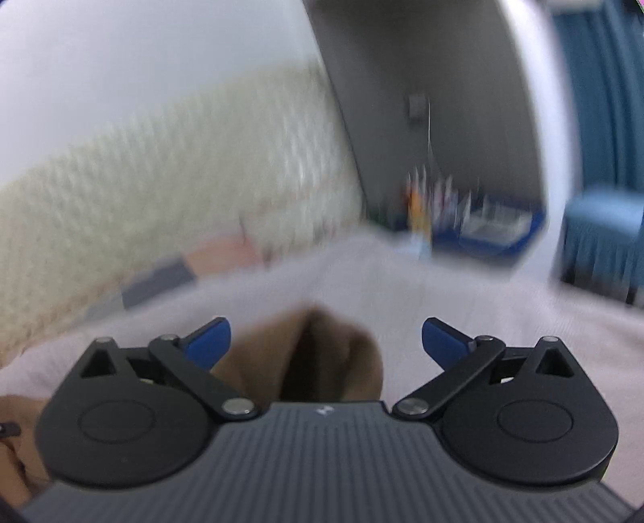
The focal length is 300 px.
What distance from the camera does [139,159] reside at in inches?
26.88

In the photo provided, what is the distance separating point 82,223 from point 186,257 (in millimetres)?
329

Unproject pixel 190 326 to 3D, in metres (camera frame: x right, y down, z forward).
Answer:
(-0.188, 0.097, 0.367)

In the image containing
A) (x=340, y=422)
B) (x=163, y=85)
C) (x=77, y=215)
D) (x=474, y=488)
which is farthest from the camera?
(x=163, y=85)

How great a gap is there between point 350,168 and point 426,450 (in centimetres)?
110.7

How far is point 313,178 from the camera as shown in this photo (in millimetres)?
998

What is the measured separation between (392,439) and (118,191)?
86.9 centimetres

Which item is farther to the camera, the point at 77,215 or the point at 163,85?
the point at 163,85

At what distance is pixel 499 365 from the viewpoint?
78mm

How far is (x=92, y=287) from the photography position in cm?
62.1

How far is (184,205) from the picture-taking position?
762 millimetres

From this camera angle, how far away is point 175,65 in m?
0.774

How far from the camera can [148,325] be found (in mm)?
353

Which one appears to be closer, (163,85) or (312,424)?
(312,424)

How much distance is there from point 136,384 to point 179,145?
2.819ft

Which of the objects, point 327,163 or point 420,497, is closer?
point 420,497

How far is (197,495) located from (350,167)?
112.2 cm

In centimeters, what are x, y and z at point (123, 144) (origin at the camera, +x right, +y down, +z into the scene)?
(-57.7, -31.0, 65.2)

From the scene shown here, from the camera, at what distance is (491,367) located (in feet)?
0.241

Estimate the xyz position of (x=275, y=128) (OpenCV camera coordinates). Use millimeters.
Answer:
(-174, -416, 906)

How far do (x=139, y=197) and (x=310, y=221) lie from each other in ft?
1.824

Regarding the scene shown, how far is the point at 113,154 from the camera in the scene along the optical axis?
639mm

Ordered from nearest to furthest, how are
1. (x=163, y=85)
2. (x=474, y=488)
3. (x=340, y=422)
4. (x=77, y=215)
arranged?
(x=474, y=488) → (x=340, y=422) → (x=77, y=215) → (x=163, y=85)
